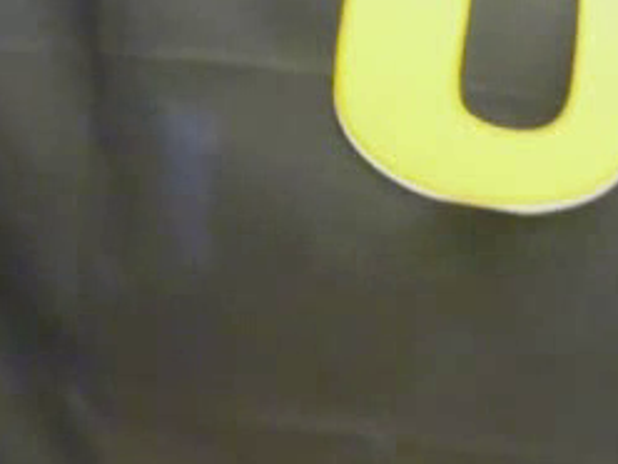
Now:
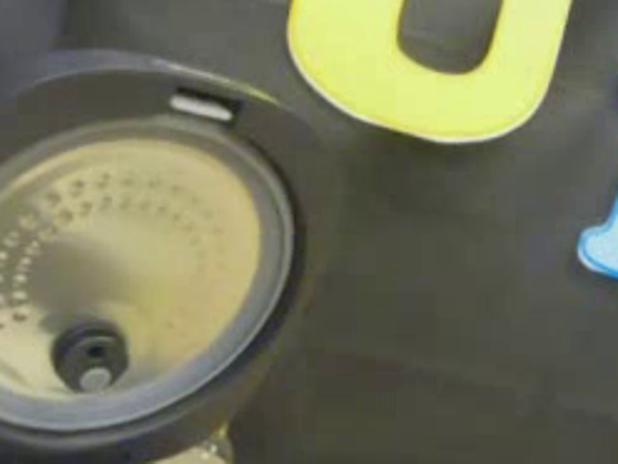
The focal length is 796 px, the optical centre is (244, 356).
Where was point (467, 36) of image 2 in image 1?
[542, 81]
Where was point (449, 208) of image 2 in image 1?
[551, 280]
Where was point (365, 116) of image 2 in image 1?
[437, 192]
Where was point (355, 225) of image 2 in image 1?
[446, 311]
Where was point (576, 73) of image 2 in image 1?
out of view
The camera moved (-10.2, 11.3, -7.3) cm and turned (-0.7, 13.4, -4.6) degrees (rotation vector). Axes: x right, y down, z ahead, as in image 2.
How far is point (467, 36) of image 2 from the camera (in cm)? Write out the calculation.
Match in image 1: (542, 81)
Lens distortion: too large to triangulate
Estimated depth ≈ 78.2 cm
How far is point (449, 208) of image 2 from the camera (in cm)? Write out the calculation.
Match in image 1: (551, 280)
Lens distortion: too large to triangulate
Estimated depth ≈ 84.3 cm
